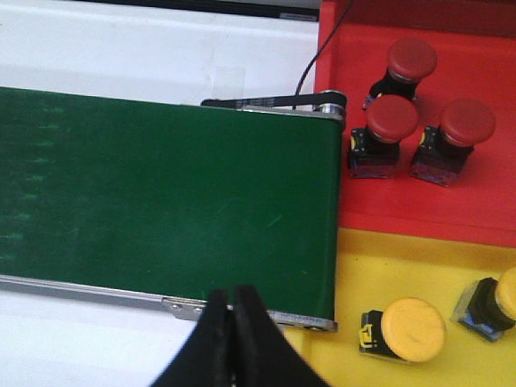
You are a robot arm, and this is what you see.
<question>Which side of centre, left or right, is the only one the cap at 412,324 is absent from?</question>
<answer>left</answer>
<question>Does the part of the red tray at 475,209 lie within pixel columns width / 2 to width?</question>
<answer>yes</answer>
